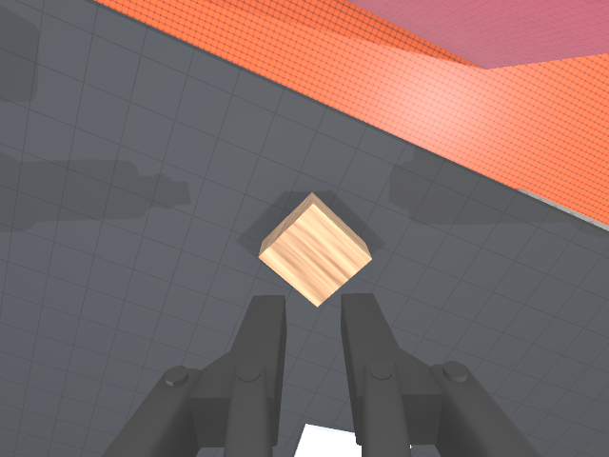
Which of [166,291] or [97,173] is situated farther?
[166,291]

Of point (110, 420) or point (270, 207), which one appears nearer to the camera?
point (270, 207)

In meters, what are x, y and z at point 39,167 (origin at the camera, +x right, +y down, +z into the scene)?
(-0.165, -0.038, 0.221)

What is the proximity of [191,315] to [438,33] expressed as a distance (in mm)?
817

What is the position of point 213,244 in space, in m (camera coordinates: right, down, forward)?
(-0.061, 0.011, 0.240)

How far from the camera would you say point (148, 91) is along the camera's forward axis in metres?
0.21

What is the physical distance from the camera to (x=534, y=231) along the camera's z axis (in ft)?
0.78

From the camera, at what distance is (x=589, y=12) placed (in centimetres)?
45.5

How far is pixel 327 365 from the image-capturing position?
0.909ft

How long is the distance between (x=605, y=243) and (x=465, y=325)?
0.353ft

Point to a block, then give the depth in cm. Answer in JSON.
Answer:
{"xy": [314, 250], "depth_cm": 21.4}

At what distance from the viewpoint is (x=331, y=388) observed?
285mm

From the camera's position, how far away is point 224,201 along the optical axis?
23.0 cm

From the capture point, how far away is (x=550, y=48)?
608 millimetres

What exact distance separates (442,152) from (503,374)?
0.79 metres

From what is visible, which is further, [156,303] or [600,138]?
[600,138]

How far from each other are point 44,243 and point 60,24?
136mm

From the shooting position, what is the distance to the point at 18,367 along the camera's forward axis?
0.28 metres
